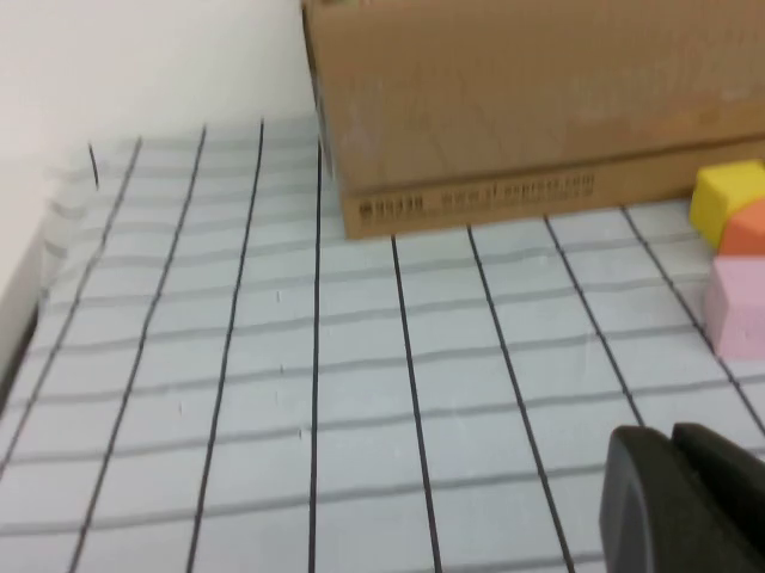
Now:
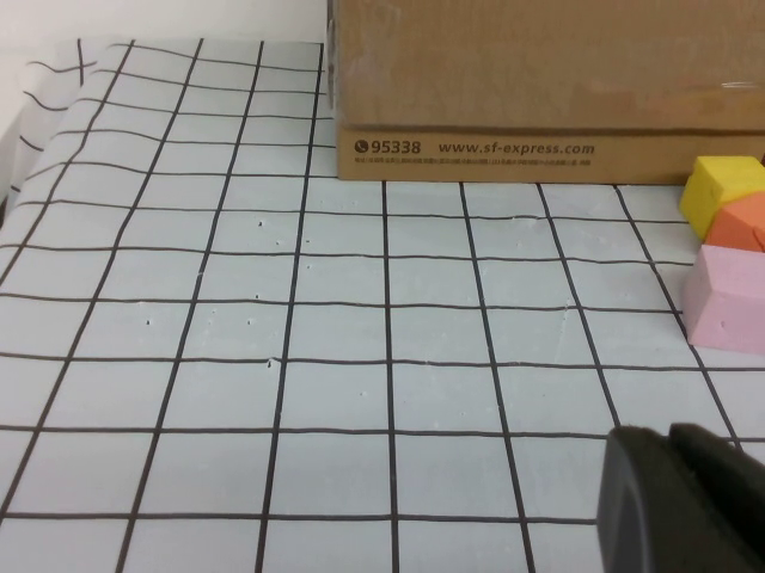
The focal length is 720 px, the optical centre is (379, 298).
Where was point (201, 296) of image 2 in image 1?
[228, 373]
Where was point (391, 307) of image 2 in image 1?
[413, 359]
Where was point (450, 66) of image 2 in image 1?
[439, 119]
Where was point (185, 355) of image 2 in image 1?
[219, 434]
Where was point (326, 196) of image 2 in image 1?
[338, 258]
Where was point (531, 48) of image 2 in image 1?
[515, 90]
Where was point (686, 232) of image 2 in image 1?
[699, 244]
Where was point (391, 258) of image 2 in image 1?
[408, 309]
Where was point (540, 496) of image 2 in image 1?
[583, 533]
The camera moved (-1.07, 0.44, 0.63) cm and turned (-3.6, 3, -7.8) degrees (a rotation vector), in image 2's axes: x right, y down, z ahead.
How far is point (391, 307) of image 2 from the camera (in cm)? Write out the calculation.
Same point in image 1: (413, 359)
Lens distortion: small
With the camera's turn undone = (413, 359) rotated by (3.6, -3, 7.8) degrees = (370, 315)
Shift in x = 370 - 391 = -21 px
Pixels from centre = 370 - 379 = -9 px
Depth = (focal length * move right - pixels from centre * move ahead) / shift = (720 * (-1.07) - (-9) * 0.63) / (-21) = (-770.4 - (-5.67)) / (-21) = -764.73 / (-21) = 36.4 cm
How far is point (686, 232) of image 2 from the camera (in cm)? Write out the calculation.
Same point in image 1: (699, 244)
Lens distortion: small
With the camera's turn undone = (699, 244) rotated by (3.6, -3, 7.8) degrees = (664, 241)
Shift in x = 664 - 686 = -22 px
Pixels from centre = 664 - 379 = 285 px
Depth = (focal length * move right - pixels from centre * move ahead) / shift = (720 * (-1.07) - 285 * 0.63) / (-22) = (-770.4 - 179.55) / (-22) = -949.95 / (-22) = 43.2 cm
